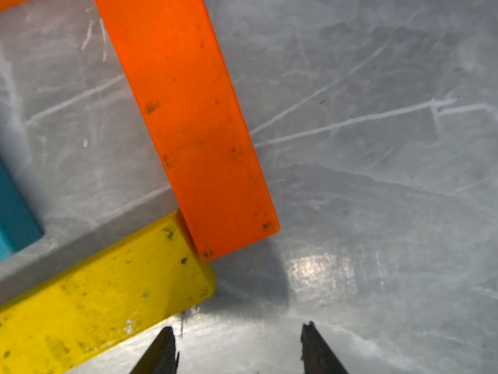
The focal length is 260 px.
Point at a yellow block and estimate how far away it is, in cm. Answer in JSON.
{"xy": [147, 277], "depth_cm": 9.0}
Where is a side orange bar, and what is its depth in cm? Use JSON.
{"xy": [152, 10], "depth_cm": 7.4}
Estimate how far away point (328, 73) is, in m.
0.093
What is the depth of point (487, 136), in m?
0.101
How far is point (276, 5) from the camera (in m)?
0.088
